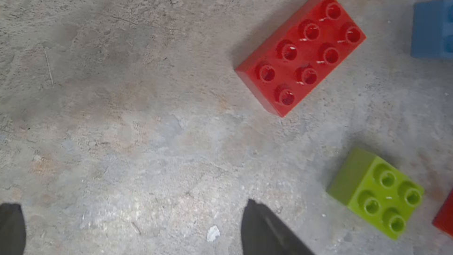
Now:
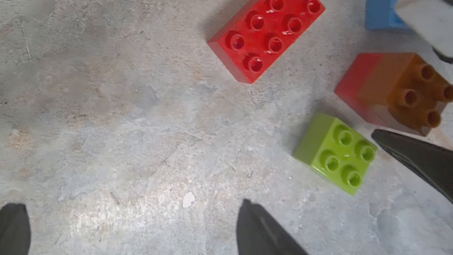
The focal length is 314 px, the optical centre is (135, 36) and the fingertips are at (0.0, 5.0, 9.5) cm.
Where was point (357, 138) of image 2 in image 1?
[401, 179]
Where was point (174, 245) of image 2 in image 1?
out of view
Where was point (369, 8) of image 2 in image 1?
[416, 33]
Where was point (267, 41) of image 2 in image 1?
[300, 72]
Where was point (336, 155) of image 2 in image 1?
[377, 197]
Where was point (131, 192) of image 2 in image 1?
[154, 223]
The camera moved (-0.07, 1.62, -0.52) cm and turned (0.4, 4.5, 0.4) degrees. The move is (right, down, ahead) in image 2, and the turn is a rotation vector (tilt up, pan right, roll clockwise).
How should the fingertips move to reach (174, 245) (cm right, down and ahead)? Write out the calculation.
In image 1: out of view, so can't triangulate
Depth ≈ 18.9 cm
Right of the camera ≈ 2.4 cm
Down from the camera ≈ 11.8 cm
From the fingertips = (right, down, depth) - fingertips = (2.4, 11.8, 18.9) - (0.0, 5.0, 9.5) = (2.4, 6.8, 9.4) cm
Between the fingers? no
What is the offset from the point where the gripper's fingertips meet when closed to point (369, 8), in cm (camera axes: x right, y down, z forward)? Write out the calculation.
In image 1: (416, 33)
Lens distortion: small
With the camera's turn undone = (416, 33) rotated by (-0.4, -4.5, -0.4) degrees = (374, 34)
Disparity in y = 34 - 8 = 26 px
Pixels from centre = 34 - 36 = -2 px
Depth = (focal length · move down - pixels from centre · move ahead) / disparity = (314 · 1.62 - (-2) · (-0.52)) / 26 = (508.68 - 1.04) / 26 = 507.64 / 26 = 19.5 cm
Right of the camera = (x - centre x) · depth / focal length = (369 - 135) · 19.5 / 314 = 14.5 cm
Down from the camera = (y - centre y) · depth / focal length = (8 - 36) · 19.5 / 314 = -1.7 cm
From the fingertips = (right, down, depth) - fingertips = (14.5, -1.7, 19.5) - (0.0, 5.0, 9.5) = (14.5, -6.7, 10.0) cm
Between the fingers? no
